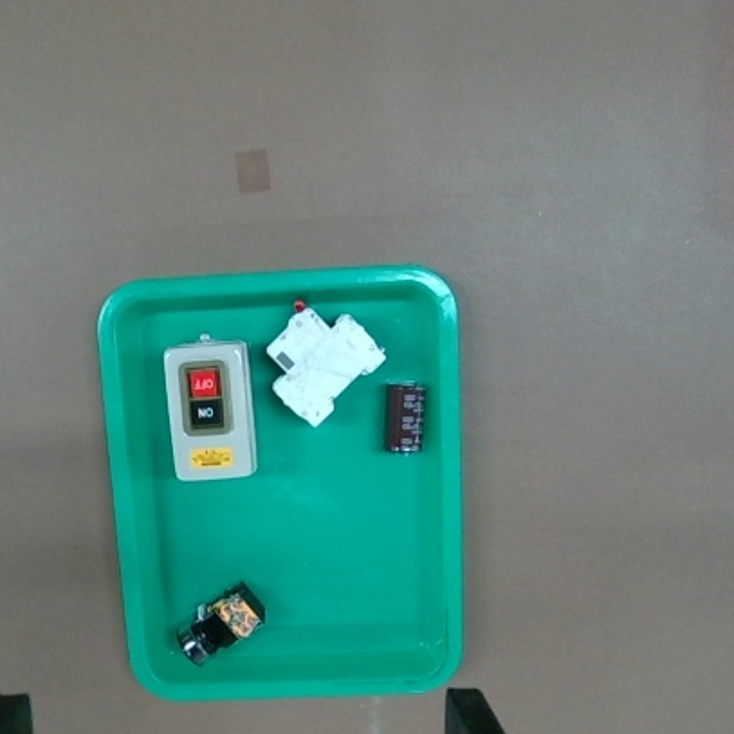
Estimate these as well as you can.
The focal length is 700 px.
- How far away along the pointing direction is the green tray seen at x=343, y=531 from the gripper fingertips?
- 39.3 cm
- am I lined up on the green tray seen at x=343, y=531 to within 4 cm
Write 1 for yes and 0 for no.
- 0
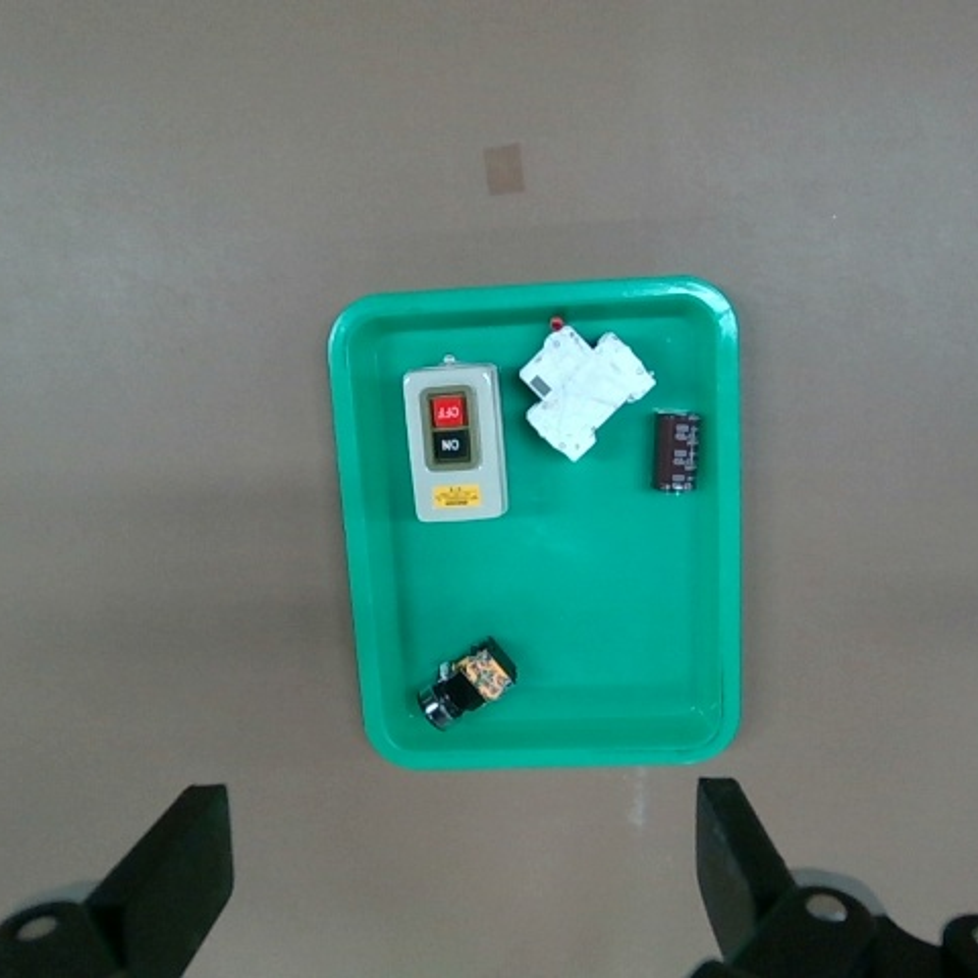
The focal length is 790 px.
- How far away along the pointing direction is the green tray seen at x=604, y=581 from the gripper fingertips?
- 39.2 cm
